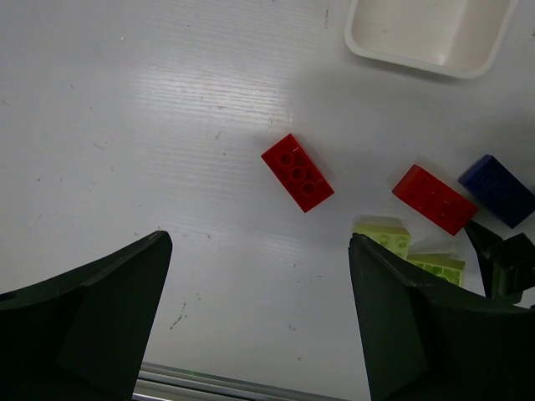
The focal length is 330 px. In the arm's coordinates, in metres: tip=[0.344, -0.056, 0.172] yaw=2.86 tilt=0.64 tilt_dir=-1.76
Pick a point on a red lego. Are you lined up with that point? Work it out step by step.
Red lego: at (287, 159)
Going straight down, the gripper lands at: (273, 179)
Error right in the picture ≈ 0.013 m
Error up in the picture ≈ 0.021 m
Picture right, in the arm's axes = (cos(yaw), sin(yaw)) = (cos(2.86), sin(2.86)) = (-0.961, 0.278)
Picture up, in the arm's axes = (-sin(yaw), cos(yaw)) = (-0.278, -0.961)
Move = error right × picture right + error up × picture up = 0.013 × (-0.961, 0.278) + 0.021 × (-0.278, -0.961) = (-0.018, -0.017) m
Goal = tip + move = (0.344, -0.056) + (-0.018, -0.017) = (0.326, -0.073) m
Distance to move = √((-0.018)² + (-0.017)²) = 0.025 m
Lined up (within 0.02 m)? 0.025 ≥ 0.02, so no
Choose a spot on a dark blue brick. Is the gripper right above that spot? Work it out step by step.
Dark blue brick: at (489, 181)
Going straight down, the gripper lands at: (273, 179)
Error right in the picture ≈ 0.185 m
Error up in the picture ≈ 0.005 m
Picture right, in the arm's axes = (cos(yaw), sin(yaw)) = (cos(2.86), sin(2.86)) = (-0.961, 0.278)
Picture up, in the arm's axes = (-sin(yaw), cos(yaw)) = (-0.278, -0.961)
Move = error right × picture right + error up × picture up = 0.185 × (-0.961, 0.278) + 0.005 × (-0.278, -0.961) = (-0.179, 0.047) m
Goal = tip + move = (0.344, -0.056) + (-0.179, 0.047) = (0.165, -0.009) m
Distance to move = √((-0.179)² + 0.047²) = 0.185 m
Lined up (within 0.02 m)? 0.185 ≥ 0.02, so no
